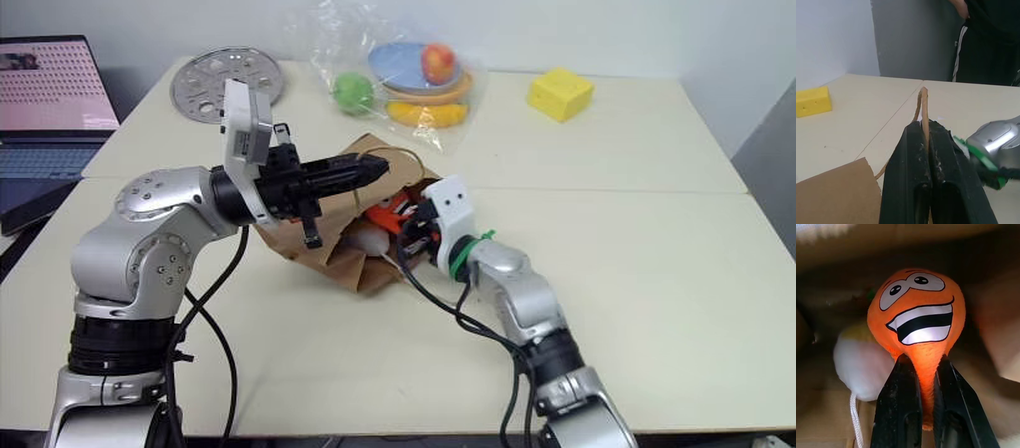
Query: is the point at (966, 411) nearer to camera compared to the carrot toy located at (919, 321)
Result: Yes
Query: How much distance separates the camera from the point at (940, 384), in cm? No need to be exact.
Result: 7
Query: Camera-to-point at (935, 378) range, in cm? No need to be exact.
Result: 7
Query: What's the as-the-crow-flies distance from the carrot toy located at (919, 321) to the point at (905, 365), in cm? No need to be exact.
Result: 2
